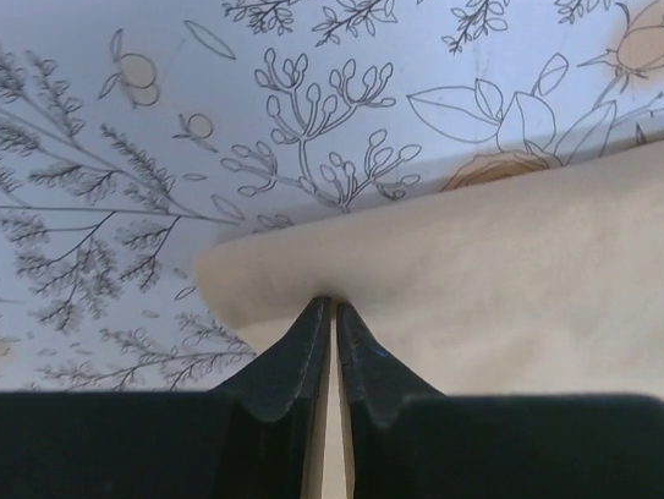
Determine whether the t-shirt at pixel (542, 263) or the spot at (501, 22) is closer to the camera.
The spot at (501, 22).

Give the depth of the spot at (100, 18) relative to the camera.
Roughly 11.7 cm.

Distance of the t-shirt at pixel (542, 263) relative to the spot at (501, 22)?
Roughly 6.7 cm.

Distance of the spot at (196, 345) relative to the spot at (618, 351)?
Roughly 14.8 cm.

